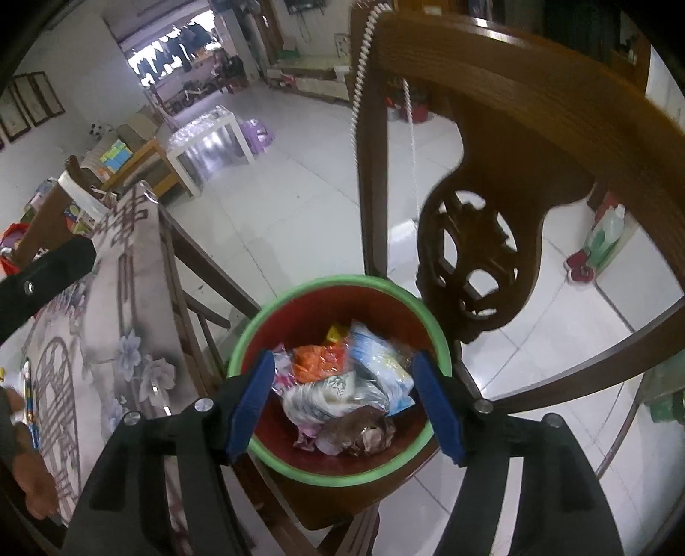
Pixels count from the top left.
Question: closer to camera: the point at (134, 299) or the point at (165, 132)?
Answer: the point at (134, 299)

Question: Distance from camera: which is greater, the point at (438, 498) or the point at (190, 132)?
Answer: the point at (190, 132)

Question: Is the point at (280, 100) in front of the point at (457, 478), as seen from the camera? Answer yes or no.
Answer: no

Question: depth from camera for the point at (445, 157)
(Unit: feet)
Answer: around 4.6 feet

